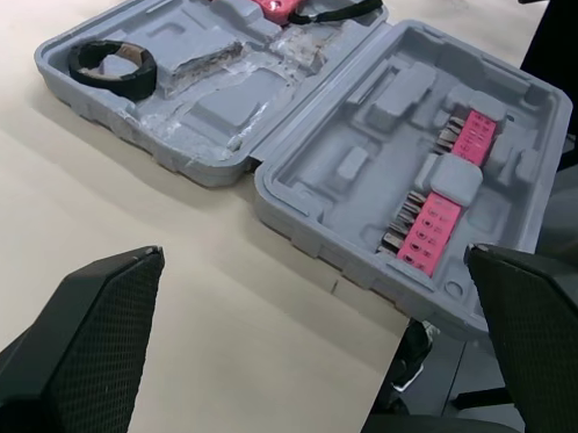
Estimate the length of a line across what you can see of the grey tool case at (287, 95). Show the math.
Physical size ≈ 25.0 cm
Opposite edges: (119, 5), (537, 231)
Size in pixels = sqrt((537 - 119)^2 + (231 - 5)^2) = 475 px
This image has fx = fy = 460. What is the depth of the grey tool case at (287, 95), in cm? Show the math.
Depth = focal length * physical size / size in pixels = 460 * 25.0 / 475 = 24.2 cm
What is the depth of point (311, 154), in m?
0.223
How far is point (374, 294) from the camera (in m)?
0.191
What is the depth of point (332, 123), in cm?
23.6
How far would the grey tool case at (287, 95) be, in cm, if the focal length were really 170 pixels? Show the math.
Depth = focal length * physical size / size in pixels = 170 * 25.0 / 475 = 8.9 cm
